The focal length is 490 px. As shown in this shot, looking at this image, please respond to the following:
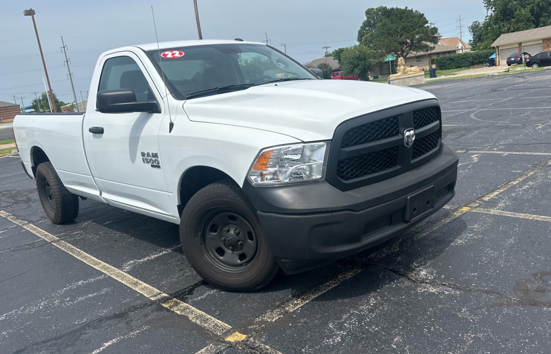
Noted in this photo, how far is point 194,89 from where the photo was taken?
14.2 feet

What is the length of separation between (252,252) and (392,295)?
1.06m

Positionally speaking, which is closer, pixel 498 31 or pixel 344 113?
pixel 344 113

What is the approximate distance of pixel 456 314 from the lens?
124 inches

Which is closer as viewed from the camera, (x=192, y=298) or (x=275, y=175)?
(x=275, y=175)

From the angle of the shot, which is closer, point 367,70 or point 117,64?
point 117,64

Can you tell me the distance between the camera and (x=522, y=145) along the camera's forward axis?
26.5 ft

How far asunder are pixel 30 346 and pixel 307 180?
2244mm

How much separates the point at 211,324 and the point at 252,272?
471 mm

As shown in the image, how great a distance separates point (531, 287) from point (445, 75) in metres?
50.9

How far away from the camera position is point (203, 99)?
400cm

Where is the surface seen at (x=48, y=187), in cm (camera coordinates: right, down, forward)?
(-306, 14, 671)

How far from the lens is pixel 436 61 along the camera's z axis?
68939mm

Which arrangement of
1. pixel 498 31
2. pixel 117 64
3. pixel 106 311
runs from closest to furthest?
pixel 106 311, pixel 117 64, pixel 498 31

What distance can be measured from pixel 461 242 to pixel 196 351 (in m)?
2.53

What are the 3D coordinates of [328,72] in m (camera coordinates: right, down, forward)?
(6.49, -12.80, 59.51)

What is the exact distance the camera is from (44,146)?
246 inches

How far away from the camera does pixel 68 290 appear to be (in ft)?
14.3

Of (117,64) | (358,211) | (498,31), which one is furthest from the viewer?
(498,31)

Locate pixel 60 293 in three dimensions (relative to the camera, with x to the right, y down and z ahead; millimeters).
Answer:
(-1865, 1014, 4327)

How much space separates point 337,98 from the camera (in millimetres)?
3607

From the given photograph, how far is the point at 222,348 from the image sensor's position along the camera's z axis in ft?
10.2

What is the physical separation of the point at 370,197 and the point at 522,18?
7996cm
